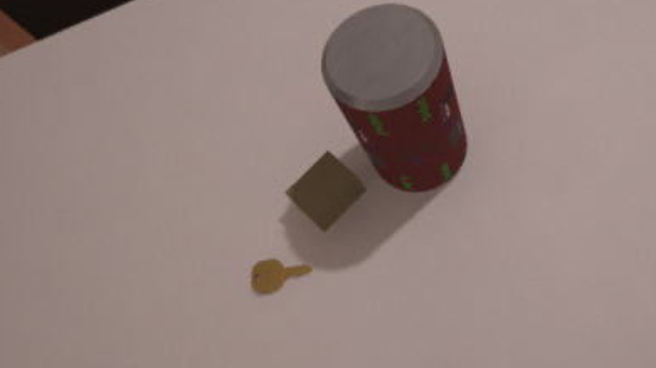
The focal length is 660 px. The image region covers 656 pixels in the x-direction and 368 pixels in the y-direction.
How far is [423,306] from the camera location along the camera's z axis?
16.08 inches

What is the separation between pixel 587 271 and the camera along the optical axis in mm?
385

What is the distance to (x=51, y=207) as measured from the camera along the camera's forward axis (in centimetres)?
52.5

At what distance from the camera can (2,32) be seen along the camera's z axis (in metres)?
1.947

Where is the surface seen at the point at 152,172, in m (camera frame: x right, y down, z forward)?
(-0.130, -0.009, 0.510)

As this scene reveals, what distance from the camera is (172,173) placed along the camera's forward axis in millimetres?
504

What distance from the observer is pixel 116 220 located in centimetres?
50.3

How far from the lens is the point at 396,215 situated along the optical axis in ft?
1.434

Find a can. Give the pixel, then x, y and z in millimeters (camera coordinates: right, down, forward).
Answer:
[397,94], at (35, -45, 330)

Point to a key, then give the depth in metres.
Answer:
[275, 274], 0.443 metres

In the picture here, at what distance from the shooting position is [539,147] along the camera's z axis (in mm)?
425

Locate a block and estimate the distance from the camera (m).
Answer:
[327,190], 0.432 m
